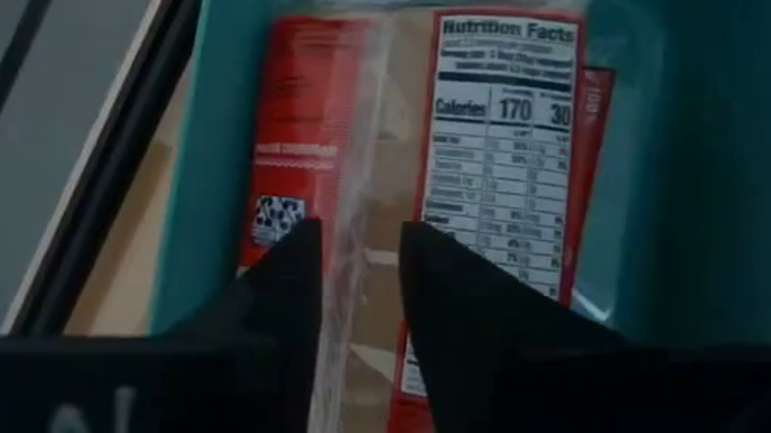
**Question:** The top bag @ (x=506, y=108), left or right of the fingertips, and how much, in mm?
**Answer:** right 51 millimetres

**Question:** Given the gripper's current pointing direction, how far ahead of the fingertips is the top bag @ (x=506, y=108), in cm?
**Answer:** about 6.8 centimetres

